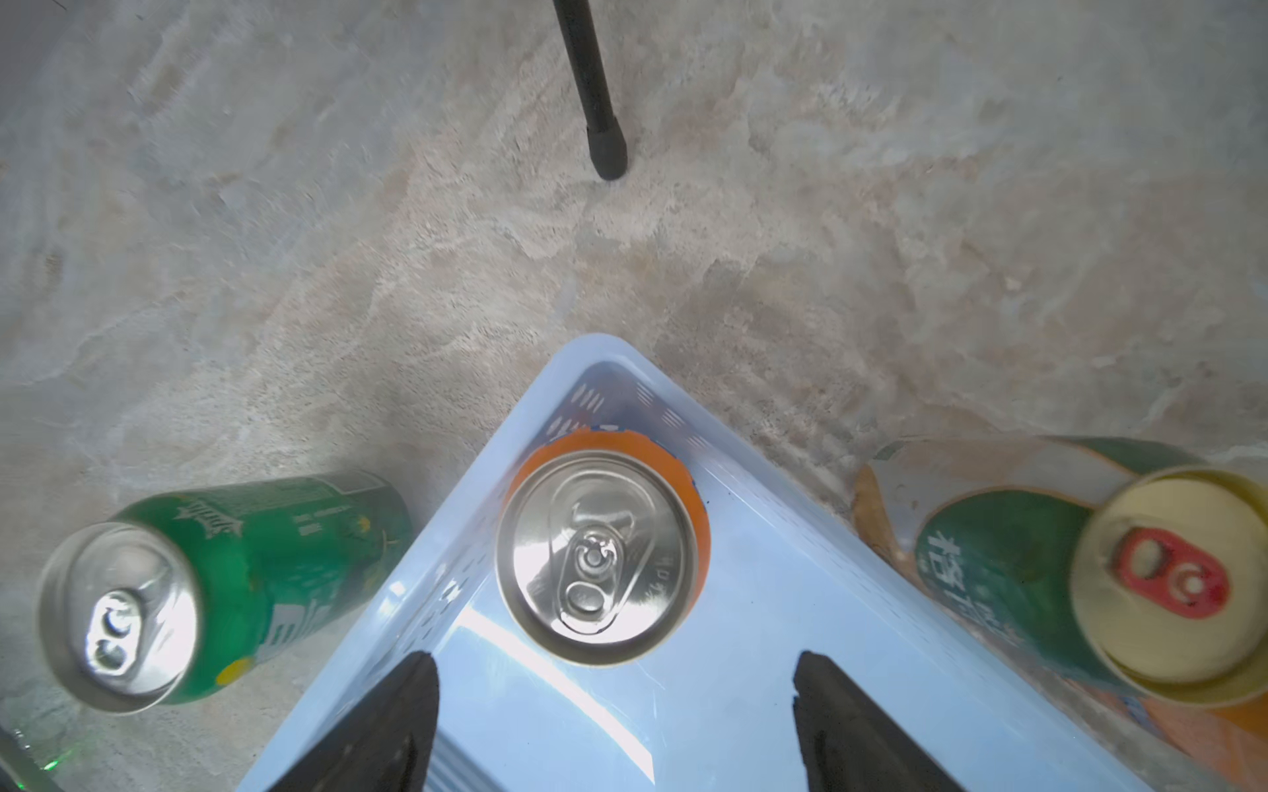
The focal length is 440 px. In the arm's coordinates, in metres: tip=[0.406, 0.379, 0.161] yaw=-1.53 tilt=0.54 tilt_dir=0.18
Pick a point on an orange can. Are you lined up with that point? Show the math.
Orange can: at (596, 554)
Where the gripper would land: (627, 622)
Offset right in the picture ≈ -0.008 m
Offset up in the picture ≈ 0.017 m
Picture right, in the arm's axes = (cos(yaw), sin(yaw)) = (cos(-1.53), sin(-1.53)) = (0.041, -0.999)
Picture up, in the arm's axes = (-sin(yaw), cos(yaw)) = (0.999, 0.041)
Move = offset right * picture right + offset up * picture up = -0.008 * (0.041, -0.999) + 0.017 * (0.999, 0.041) = (0.017, 0.009) m
Goal = tip + move = (0.406, 0.379) + (0.017, 0.009) = (0.423, 0.388) m
Distance to move = sqrt(0.017^2 + 0.009^2) = 0.019 m
Lined up (within 0.02 m)? 0.019 < 0.02, so yes
